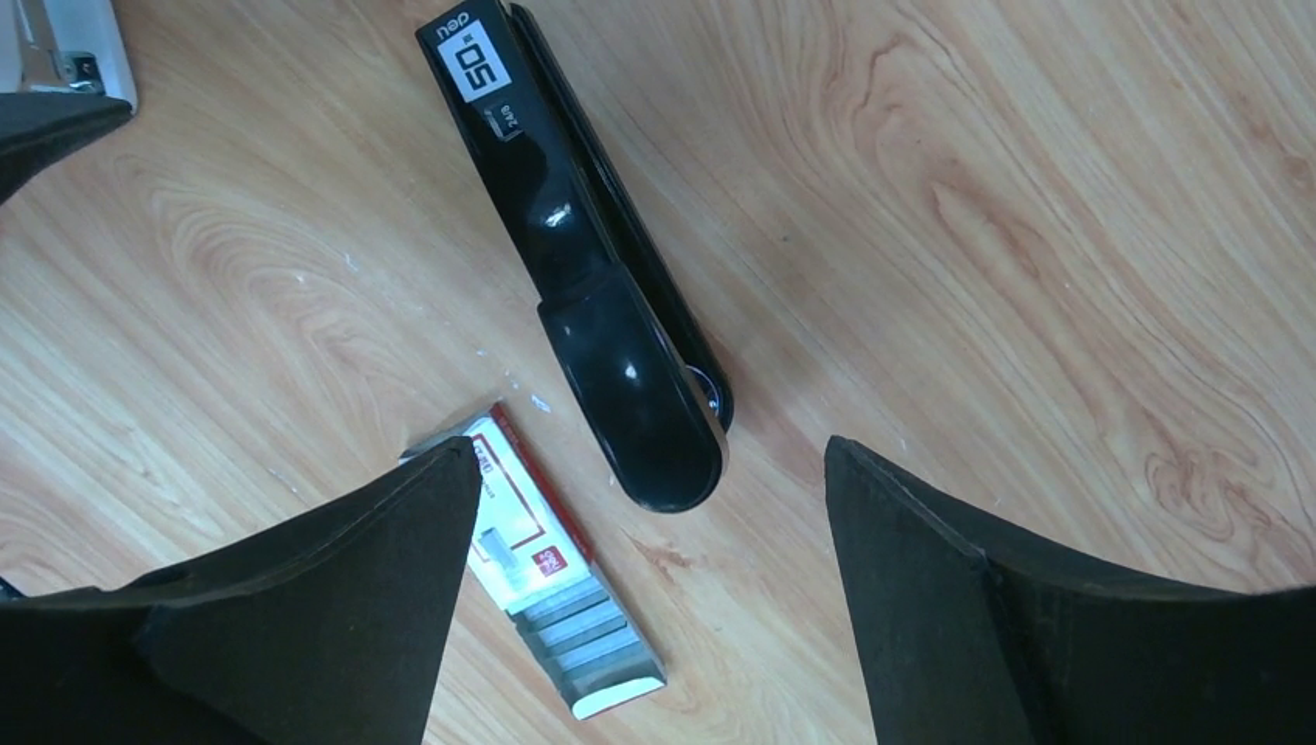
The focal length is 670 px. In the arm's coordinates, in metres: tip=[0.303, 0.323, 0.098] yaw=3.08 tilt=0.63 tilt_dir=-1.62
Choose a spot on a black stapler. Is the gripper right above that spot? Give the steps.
Black stapler: pixel (606, 311)
Going straight down, the gripper lands at: (628, 427)
Error right in the image ≈ -0.006 m
Error up in the image ≈ 0.028 m
Image right, in the arm's axes = (cos(yaw), sin(yaw)) = (cos(3.08), sin(3.08)) = (-0.998, 0.062)
Image up, in the arm's axes = (-sin(yaw), cos(yaw)) = (-0.062, -0.998)
Move = error right × image right + error up × image up = -0.006 × (-0.998, 0.062) + 0.028 × (-0.062, -0.998) = (0.004, -0.028) m
New position = tip + move = (0.303, 0.323) + (0.004, -0.028) = (0.307, 0.295) m
Length of the move = √(0.004² + (-0.028)²) = 0.028 m
Lined up (within 0.02 m)? 0.028 ≥ 0.02, so no
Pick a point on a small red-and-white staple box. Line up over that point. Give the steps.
Small red-and-white staple box: pixel (545, 576)
Going straight down, the gripper lands at: (628, 427)
Error right in the image ≈ -0.035 m
Error up in the image ≈ -0.076 m
Image right, in the arm's axes = (cos(yaw), sin(yaw)) = (cos(3.08), sin(3.08)) = (-0.998, 0.062)
Image up, in the arm's axes = (-sin(yaw), cos(yaw)) = (-0.062, -0.998)
Move = error right × image right + error up × image up = -0.035 × (-0.998, 0.062) + (-0.076) × (-0.062, -0.998) = (0.040, 0.074) m
New position = tip + move = (0.303, 0.323) + (0.040, 0.074) = (0.343, 0.397) m
Length of the move = √(0.040² + 0.074²) = 0.084 m
Lined up before the move (within 0.02 m)? 0.084 ≥ 0.02, so no
